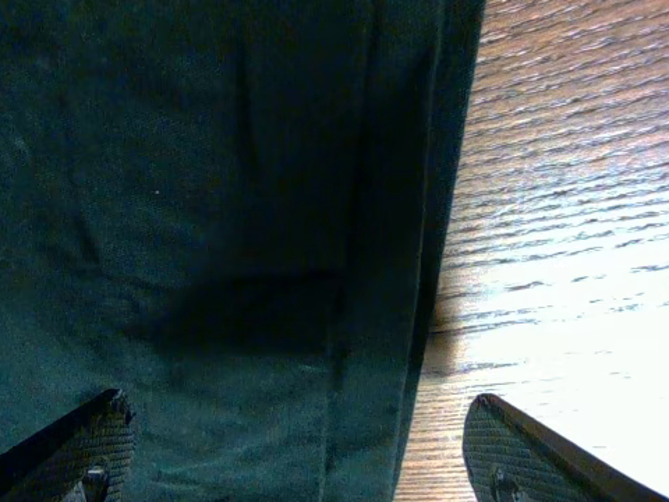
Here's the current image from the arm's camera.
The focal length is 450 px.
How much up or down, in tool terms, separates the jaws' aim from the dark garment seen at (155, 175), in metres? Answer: Up 0.045 metres
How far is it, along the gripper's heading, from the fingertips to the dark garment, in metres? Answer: 0.023 metres
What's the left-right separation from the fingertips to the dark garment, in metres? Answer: Left 0.031 metres
